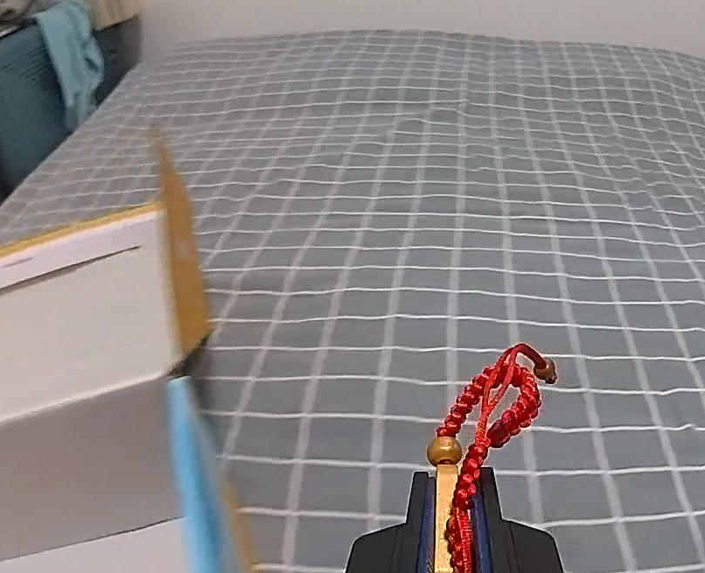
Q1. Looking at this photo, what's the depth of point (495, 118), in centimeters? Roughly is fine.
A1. 79 centimeters

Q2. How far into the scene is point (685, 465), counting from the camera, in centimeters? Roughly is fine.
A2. 29 centimeters

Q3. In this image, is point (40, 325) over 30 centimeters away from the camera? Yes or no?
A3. yes

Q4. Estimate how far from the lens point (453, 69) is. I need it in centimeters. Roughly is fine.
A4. 91 centimeters

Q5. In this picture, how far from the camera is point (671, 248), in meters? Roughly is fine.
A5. 0.51 meters

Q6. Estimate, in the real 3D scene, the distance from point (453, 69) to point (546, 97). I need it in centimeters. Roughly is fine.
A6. 18 centimeters

